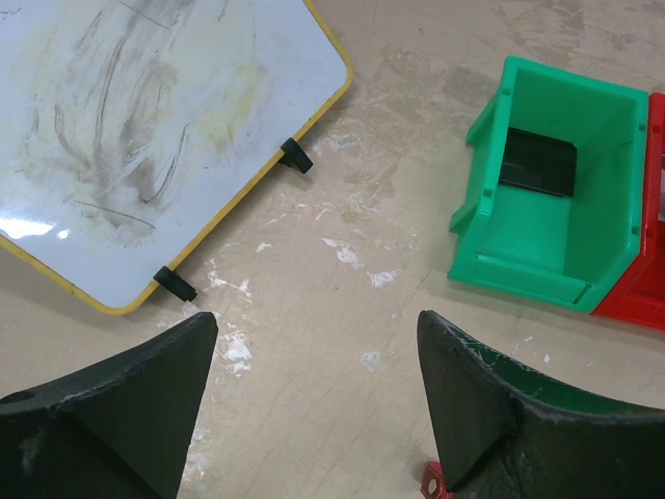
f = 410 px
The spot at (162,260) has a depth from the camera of 0.314 meters.
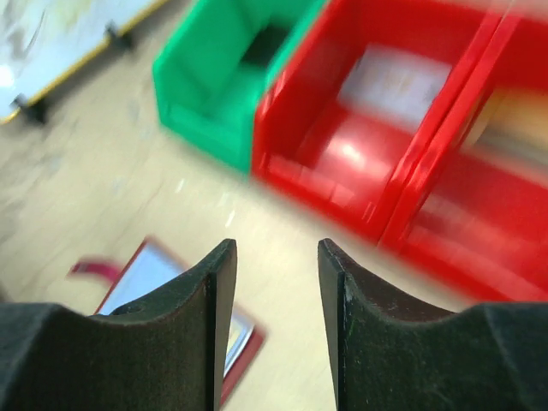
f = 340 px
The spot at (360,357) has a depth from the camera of 0.073 meters.
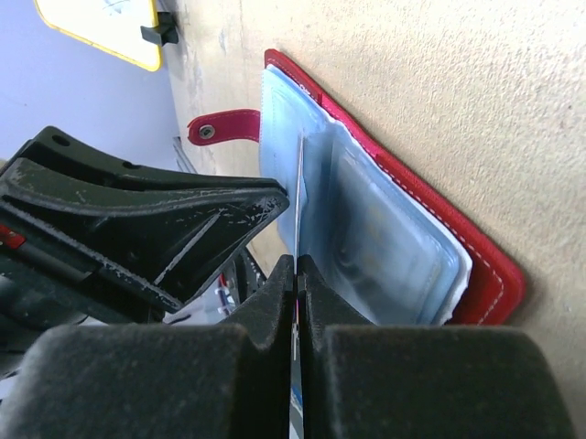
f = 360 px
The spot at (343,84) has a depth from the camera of 0.136 meters.
